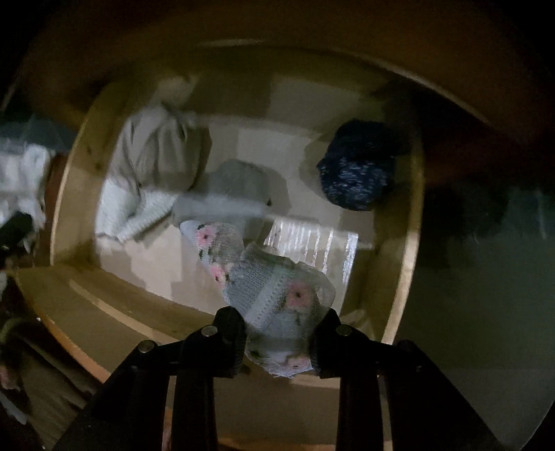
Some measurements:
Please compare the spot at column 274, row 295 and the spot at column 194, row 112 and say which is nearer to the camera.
the spot at column 274, row 295

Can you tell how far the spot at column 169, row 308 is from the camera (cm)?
20.5 cm

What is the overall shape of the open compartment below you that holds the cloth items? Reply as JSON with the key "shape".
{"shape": "rectangular"}

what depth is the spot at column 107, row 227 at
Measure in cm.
21.4 cm

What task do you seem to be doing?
Putting away or taking out clothing

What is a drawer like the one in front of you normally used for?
Storing things

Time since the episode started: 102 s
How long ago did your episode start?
102 s

